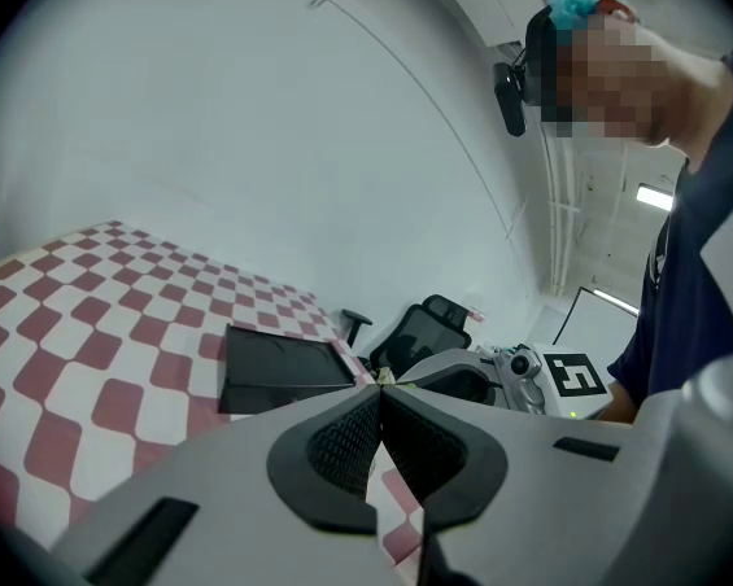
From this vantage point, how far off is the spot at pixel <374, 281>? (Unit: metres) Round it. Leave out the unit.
1.22

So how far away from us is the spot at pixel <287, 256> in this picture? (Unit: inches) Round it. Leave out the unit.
35

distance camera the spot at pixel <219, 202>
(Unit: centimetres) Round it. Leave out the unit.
65

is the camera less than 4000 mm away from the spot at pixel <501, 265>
yes

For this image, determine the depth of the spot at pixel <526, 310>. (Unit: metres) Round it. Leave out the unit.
3.56

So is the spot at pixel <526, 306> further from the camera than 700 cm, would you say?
no

